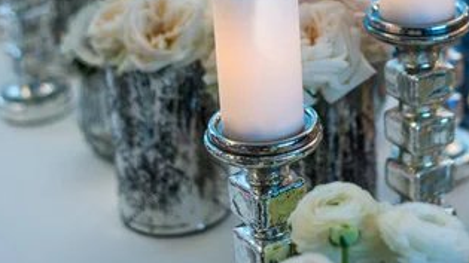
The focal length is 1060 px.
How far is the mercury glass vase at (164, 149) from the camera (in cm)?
105.6
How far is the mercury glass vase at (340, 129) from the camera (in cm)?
102.8
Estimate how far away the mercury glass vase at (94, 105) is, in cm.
120.0
